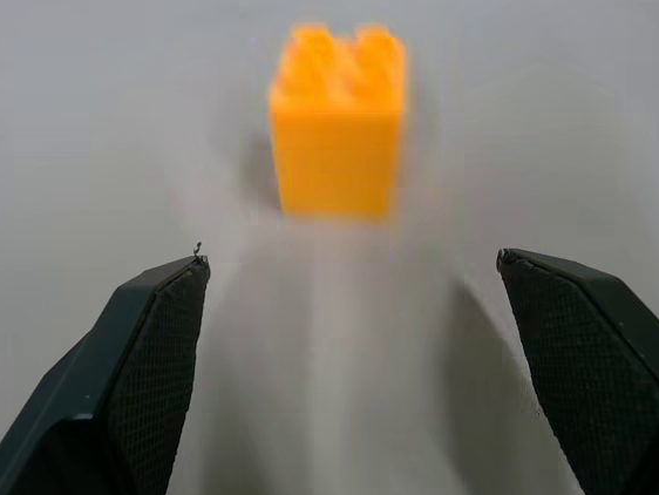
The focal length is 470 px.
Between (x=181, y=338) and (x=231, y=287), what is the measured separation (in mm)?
40

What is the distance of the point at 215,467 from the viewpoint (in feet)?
0.305

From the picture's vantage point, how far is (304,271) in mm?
125

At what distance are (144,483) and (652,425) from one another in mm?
68

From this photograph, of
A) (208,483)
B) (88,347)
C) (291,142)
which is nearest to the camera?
(88,347)

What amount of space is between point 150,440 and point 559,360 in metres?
0.066

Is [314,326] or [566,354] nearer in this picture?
[566,354]

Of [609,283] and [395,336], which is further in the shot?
[395,336]

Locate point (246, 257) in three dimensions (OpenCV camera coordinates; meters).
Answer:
(-0.023, 0.003, 0.128)

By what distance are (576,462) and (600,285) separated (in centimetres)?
2.8

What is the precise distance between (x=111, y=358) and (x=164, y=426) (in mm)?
17

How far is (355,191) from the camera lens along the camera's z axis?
126 millimetres

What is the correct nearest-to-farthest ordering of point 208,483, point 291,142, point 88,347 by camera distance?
point 88,347, point 208,483, point 291,142

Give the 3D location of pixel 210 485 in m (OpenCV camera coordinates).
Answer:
(-0.024, 0.048, 0.091)

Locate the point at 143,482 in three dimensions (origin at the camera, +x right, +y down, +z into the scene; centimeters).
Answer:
(-2.6, 3.3, 6.3)

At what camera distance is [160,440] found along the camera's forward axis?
6.9cm

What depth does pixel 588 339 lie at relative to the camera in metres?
0.071

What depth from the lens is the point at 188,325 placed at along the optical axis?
8.6 centimetres

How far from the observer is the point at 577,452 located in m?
0.073

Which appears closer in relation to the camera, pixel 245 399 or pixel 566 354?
pixel 566 354

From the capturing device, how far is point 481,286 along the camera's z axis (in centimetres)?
11.9

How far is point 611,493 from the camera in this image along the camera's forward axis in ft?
0.217
